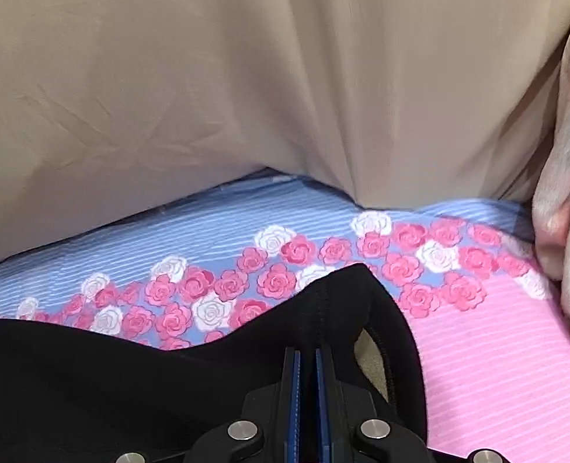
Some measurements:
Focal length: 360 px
[INFO] the spot at [551, 243] observed depth (millimeters): 242
[INFO] the spot at [46, 149] observed depth (millimeters): 244
[INFO] the spot at [568, 170] observed depth (millimeters): 211
[INFO] the spot at [507, 300] observed depth (millimeters): 239
[INFO] the spot at [343, 202] observed depth (millimeters): 346
[INFO] the spot at [259, 183] observed depth (millimeters): 372
[INFO] lens-to-spot at [155, 165] distance (millimeters): 299
